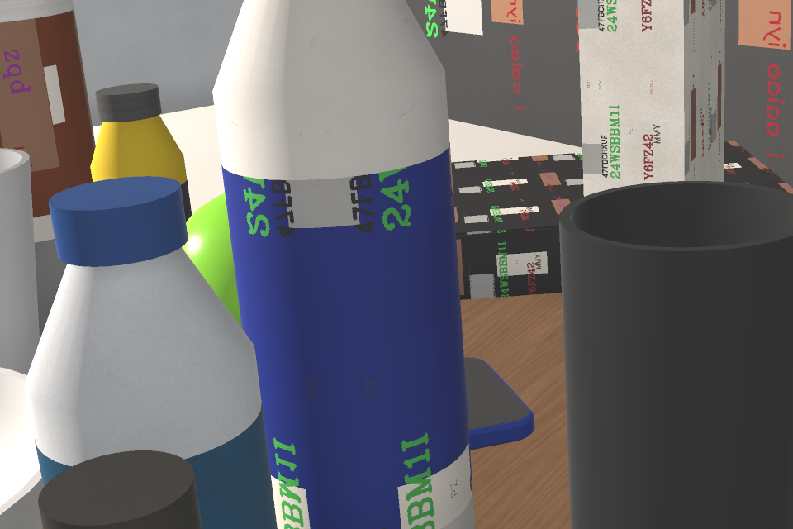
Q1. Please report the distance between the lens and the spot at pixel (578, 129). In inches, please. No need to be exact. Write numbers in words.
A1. thirty-eight inches

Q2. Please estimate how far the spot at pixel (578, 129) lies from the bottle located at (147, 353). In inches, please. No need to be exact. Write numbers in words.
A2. twenty-nine inches

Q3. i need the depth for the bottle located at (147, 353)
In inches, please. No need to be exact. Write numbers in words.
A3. eleven inches

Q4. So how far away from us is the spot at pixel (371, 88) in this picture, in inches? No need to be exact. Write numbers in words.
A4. thirteen inches

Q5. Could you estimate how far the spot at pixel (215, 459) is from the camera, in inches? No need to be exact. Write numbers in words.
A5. eleven inches

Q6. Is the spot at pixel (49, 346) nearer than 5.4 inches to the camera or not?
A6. no

